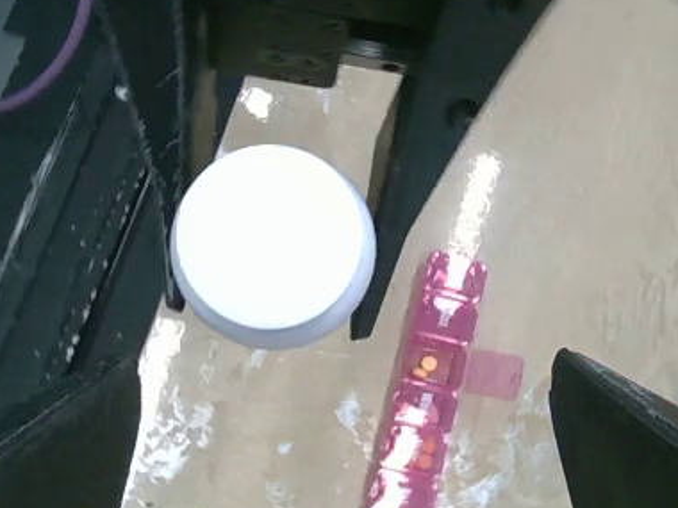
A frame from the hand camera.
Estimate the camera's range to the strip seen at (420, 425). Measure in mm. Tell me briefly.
The camera is 438 mm from the strip seen at (420, 425).

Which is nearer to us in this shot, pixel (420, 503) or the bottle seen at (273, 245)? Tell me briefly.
That's the bottle seen at (273, 245).

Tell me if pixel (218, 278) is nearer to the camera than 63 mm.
no

